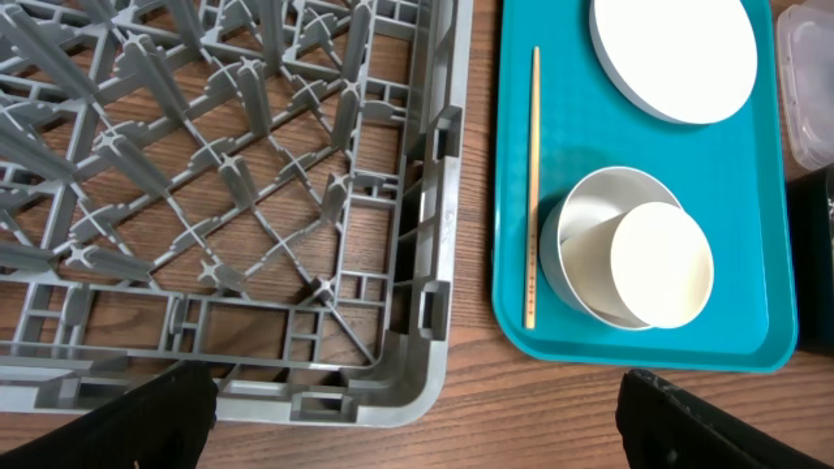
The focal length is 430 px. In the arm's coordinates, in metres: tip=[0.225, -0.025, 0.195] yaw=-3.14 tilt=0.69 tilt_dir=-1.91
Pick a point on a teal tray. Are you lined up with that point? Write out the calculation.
Teal tray: at (717, 162)
Where the gripper would land if it went straight down: (336, 338)
Gap right in the picture ≈ 0.355 m
Gap up in the picture ≈ 0.164 m
Picture right, in the arm's axes = (cos(yaw), sin(yaw)) = (cos(-3.14), sin(-3.14)) = (-1.000, -0.002)
Picture up, in the arm's axes = (-sin(yaw), cos(yaw)) = (0.002, -1.000)
Move = gap right × picture right + gap up × picture up = 0.355 × (-1.000, -0.002) + 0.164 × (0.002, -1.000) = (-0.355, -0.165) m
Target = tip + move = (0.225, -0.025) + (-0.355, -0.165) = (-0.130, -0.190) m
Distance to move = √((-0.355)² + (-0.165)²) = 0.391 m
Lined up (within 0.02 m)? 0.391 ≥ 0.02, so no
